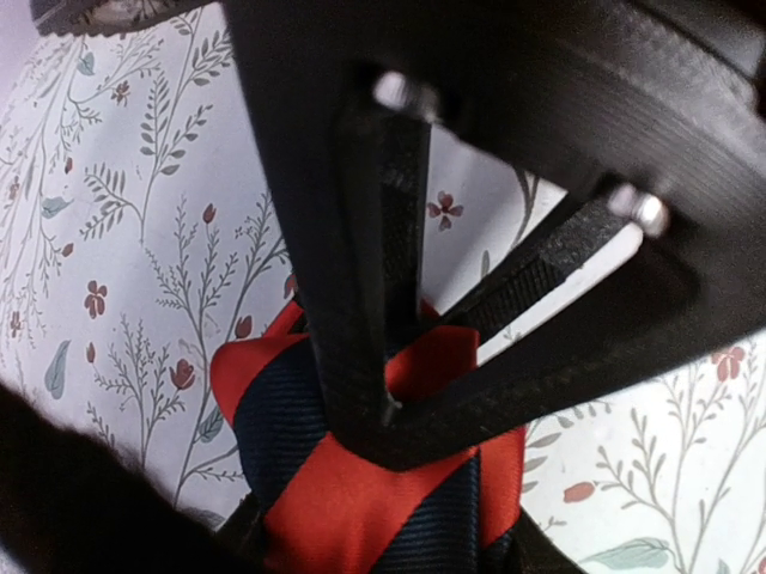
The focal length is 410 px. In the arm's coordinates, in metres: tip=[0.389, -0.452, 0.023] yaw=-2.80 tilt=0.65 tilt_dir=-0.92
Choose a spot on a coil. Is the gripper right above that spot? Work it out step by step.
Coil: pixel (359, 502)
Spot straight below the gripper: (381, 487)
Offset right in the image ≈ 0.002 m
Offset up in the image ≈ 0.007 m, after correcting for the viewing angle (in raw pixels, the point is below the landing spot)
Image right, in the arm's axes = (cos(yaw), sin(yaw)) = (cos(-2.80), sin(-2.80)) = (-0.942, -0.335)
Image up, in the arm's axes = (-sin(yaw), cos(yaw)) = (0.335, -0.942)
Move = offset right · image right + offset up · image up = 0.002 · (-0.942, -0.335) + 0.007 · (0.335, -0.942) = (0.000, -0.007) m
Goal = tip + move = (0.389, -0.452) + (0.000, -0.007) = (0.389, -0.459) m
Distance to move = √(0.000² + (-0.007)²) = 0.007 m
Lined up (within 0.02 m)? 0.007 < 0.02, so yes
